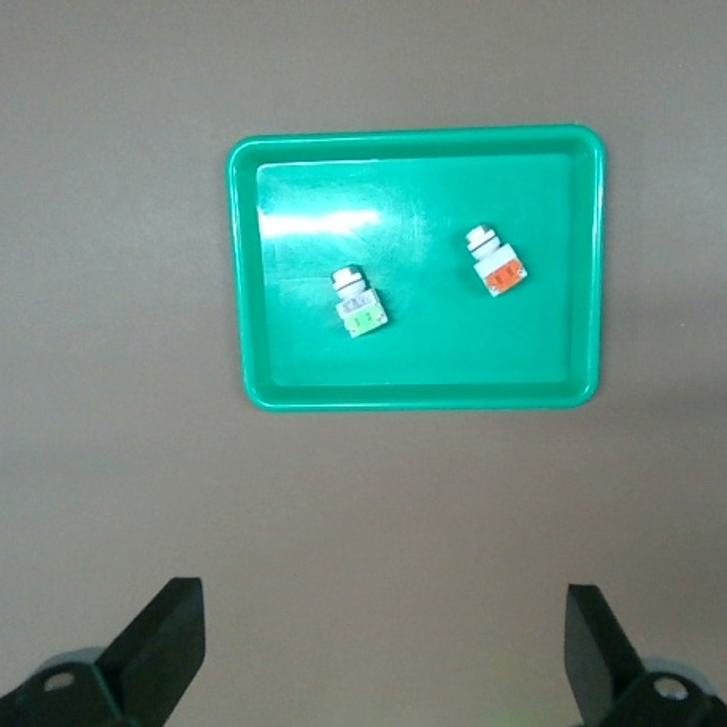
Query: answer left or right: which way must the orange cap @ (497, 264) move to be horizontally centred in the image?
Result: Left.
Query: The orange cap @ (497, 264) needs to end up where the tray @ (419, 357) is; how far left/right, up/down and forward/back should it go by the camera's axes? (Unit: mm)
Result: Left 70 millimetres; down 81 millimetres; forward 52 millimetres.
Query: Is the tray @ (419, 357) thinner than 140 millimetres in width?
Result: No.
